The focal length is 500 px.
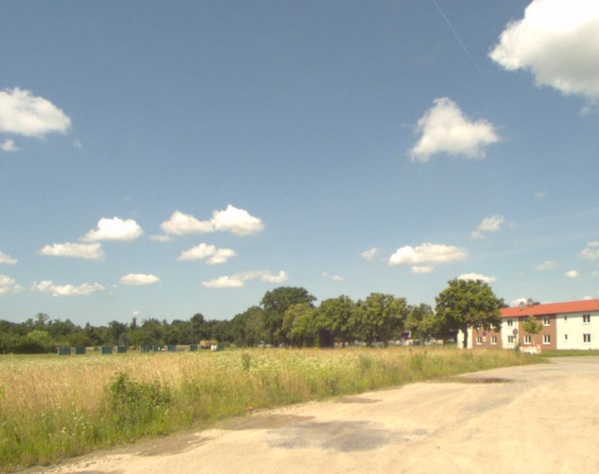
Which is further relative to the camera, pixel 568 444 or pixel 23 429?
pixel 23 429

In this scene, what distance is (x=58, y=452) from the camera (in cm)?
731

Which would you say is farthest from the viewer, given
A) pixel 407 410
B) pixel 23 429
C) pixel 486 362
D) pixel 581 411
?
pixel 486 362

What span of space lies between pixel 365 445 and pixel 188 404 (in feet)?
15.6

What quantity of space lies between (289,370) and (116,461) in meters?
9.31

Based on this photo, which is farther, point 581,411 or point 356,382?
point 356,382

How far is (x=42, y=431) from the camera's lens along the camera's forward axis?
25.4 feet

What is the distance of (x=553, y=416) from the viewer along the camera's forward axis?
9.70 m

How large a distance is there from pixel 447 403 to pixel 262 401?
197 inches

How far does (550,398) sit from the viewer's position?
12696 mm

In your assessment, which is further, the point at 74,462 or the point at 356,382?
the point at 356,382

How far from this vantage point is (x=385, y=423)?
32.3ft

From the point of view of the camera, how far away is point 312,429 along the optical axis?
371 inches

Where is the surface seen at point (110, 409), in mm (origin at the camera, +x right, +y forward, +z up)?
(-3332, 8843, -3064)

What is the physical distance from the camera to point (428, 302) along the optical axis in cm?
7227

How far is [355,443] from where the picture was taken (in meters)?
7.99

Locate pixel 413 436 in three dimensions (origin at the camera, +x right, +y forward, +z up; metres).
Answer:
(2.14, 8.55, -3.64)

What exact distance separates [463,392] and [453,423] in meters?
6.16

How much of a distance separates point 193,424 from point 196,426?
0.50 meters

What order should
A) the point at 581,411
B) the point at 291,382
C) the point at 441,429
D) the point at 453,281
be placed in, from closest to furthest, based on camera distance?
the point at 441,429, the point at 581,411, the point at 291,382, the point at 453,281

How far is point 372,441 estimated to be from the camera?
26.8ft

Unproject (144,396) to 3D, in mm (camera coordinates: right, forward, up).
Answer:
(-3074, 9925, -3191)

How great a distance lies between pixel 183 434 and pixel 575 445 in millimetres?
6983
